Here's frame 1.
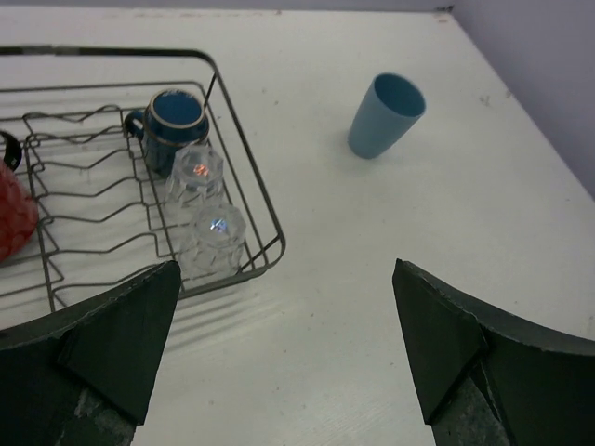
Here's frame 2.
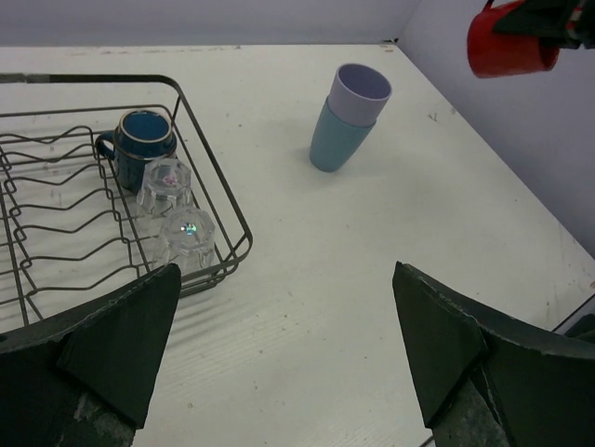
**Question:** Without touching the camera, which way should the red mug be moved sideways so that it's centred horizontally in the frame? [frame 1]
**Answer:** Right.

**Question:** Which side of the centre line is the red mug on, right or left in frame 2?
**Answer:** Right.

